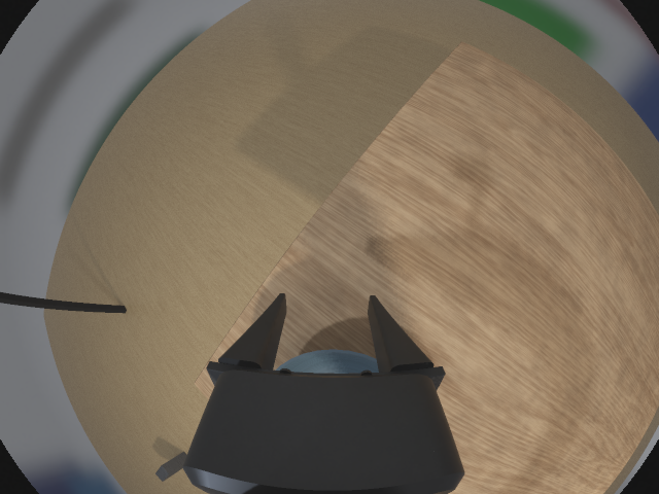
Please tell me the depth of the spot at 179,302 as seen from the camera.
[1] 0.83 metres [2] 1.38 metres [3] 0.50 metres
2
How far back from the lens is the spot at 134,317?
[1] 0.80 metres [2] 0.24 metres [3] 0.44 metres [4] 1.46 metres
4
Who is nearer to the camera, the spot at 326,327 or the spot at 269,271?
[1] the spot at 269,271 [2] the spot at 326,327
2
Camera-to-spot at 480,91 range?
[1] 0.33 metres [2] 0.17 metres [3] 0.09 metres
1
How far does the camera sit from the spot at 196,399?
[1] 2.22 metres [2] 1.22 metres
2
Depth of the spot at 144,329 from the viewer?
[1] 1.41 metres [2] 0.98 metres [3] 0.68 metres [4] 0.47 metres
1
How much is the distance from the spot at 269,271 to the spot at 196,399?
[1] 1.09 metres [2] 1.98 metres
1
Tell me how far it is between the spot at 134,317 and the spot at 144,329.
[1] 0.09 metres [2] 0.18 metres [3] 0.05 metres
2
